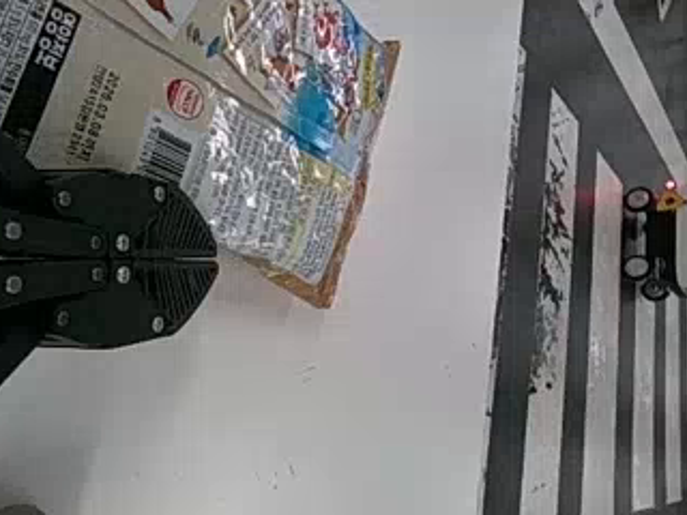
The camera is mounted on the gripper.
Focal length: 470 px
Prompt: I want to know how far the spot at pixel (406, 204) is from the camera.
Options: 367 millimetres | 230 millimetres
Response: 367 millimetres

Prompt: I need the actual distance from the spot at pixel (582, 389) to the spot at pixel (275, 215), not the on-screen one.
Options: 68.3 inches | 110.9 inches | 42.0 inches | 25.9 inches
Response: 110.9 inches

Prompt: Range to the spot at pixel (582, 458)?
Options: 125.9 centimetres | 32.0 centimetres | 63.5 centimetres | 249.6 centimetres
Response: 249.6 centimetres

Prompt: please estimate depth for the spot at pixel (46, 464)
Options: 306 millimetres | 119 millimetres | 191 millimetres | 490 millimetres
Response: 191 millimetres

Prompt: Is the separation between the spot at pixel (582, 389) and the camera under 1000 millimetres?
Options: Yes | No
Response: No

